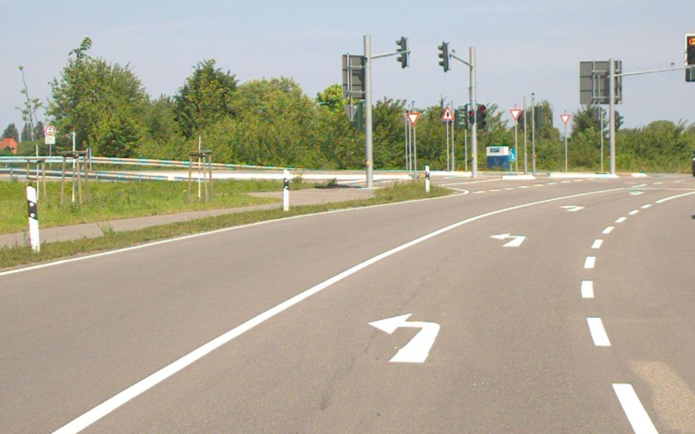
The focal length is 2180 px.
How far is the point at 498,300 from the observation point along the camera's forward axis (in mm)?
22742

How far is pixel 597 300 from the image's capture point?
22954mm

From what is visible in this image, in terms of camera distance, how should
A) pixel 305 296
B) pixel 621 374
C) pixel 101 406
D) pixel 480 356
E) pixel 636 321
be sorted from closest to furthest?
pixel 101 406, pixel 621 374, pixel 480 356, pixel 636 321, pixel 305 296

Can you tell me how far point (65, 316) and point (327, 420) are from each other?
7.91 metres

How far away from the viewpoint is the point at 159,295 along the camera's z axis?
22.8m

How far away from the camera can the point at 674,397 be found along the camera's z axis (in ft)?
45.5

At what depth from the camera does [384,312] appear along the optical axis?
68.0ft

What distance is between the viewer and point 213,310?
2086cm

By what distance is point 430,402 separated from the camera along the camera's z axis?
13.3 metres

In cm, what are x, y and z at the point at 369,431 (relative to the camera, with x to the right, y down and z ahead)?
(12, 118, 1204)

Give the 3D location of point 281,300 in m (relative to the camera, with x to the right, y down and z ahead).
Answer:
(-0.67, 0.84, 22.24)

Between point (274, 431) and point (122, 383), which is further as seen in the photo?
point (122, 383)

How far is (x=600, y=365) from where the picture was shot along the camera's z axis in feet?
52.0

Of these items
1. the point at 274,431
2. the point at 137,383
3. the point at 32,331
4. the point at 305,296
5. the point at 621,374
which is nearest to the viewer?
the point at 274,431

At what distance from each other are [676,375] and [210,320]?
5.39 meters

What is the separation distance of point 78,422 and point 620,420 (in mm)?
3101

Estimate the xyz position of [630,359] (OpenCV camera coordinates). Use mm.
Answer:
(2130, 1060, 16443)

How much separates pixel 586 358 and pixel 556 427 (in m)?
4.32

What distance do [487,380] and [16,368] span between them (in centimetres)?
325

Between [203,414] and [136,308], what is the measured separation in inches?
326

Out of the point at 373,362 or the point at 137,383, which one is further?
the point at 373,362

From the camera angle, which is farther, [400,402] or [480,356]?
[480,356]

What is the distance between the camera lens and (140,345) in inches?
668
